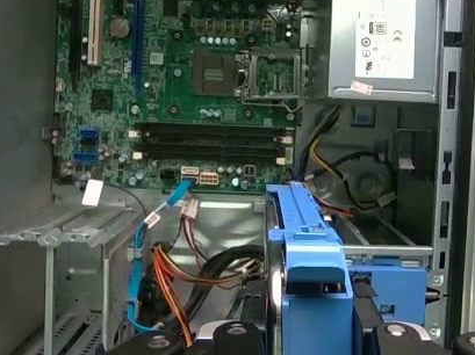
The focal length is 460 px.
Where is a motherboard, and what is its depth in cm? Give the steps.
Location: (179, 81)
Edge pixels: (57, 63), (302, 75)
Size in pixels = sqrt((302 - 57)**2 + (75 - 63)**2) = 245 px
True size ~ 24.6 cm
Distance = focal length * true size / size in pixels = 460 * 24.6 / 245 = 46.2 cm
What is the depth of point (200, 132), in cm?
46.2
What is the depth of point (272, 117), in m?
0.468
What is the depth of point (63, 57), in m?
0.459
